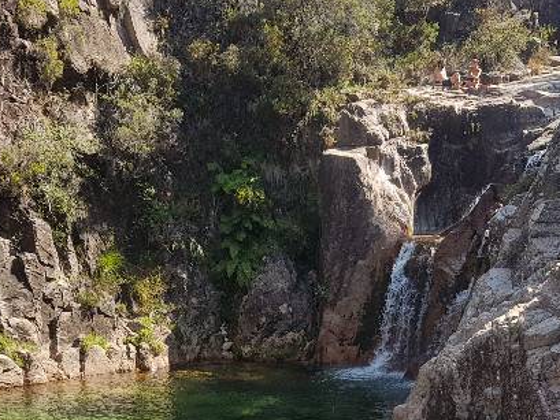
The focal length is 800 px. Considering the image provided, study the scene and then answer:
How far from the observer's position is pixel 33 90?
20.7 m

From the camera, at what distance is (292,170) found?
79.7ft

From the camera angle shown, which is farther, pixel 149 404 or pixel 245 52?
pixel 245 52

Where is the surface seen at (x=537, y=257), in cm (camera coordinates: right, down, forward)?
(385, 72, 1184)

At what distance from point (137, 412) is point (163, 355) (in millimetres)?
5793

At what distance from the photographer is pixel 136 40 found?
24158mm

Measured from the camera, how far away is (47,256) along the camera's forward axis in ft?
62.5

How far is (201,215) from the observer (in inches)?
901

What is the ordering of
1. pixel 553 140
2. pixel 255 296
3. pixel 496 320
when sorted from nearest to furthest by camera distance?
pixel 496 320 → pixel 553 140 → pixel 255 296

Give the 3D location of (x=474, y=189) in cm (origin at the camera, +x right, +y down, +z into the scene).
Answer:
(586, -59, 2412)

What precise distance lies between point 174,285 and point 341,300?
4588 millimetres

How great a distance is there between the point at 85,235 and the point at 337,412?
8679 mm

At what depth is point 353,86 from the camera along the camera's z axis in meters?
25.8

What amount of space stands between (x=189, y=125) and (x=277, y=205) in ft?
11.5

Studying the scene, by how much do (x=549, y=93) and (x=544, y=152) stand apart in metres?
9.06

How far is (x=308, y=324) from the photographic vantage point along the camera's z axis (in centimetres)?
2208

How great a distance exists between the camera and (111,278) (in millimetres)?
20302

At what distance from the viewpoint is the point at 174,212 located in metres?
22.3

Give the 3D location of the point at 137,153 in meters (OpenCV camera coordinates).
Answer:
(-3.86, -1.48, 21.95)

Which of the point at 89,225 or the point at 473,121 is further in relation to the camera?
the point at 473,121

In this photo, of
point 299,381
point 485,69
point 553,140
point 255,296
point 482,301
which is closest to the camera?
point 482,301

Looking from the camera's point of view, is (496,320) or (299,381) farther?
(299,381)

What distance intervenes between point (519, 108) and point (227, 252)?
31.3 feet
